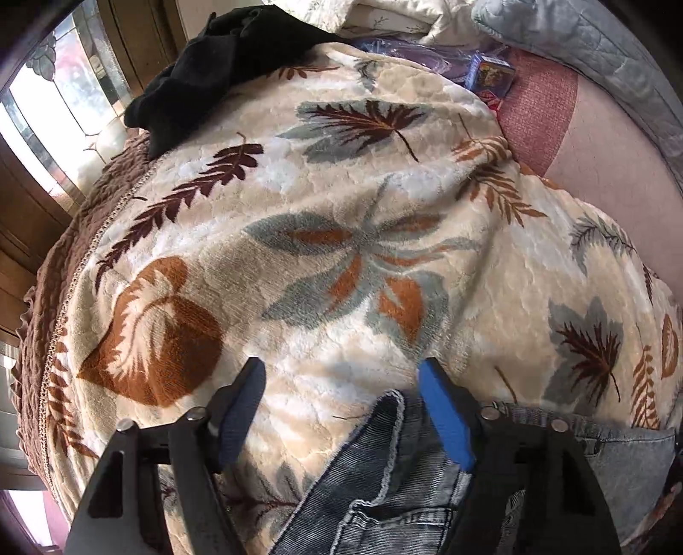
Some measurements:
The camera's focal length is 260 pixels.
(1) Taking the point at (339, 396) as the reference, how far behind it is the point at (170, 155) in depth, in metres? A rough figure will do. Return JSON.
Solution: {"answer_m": 0.10}
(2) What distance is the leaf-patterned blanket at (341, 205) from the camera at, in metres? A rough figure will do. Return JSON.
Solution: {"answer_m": 0.19}
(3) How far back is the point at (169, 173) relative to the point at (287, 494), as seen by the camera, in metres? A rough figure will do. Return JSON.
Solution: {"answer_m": 0.10}
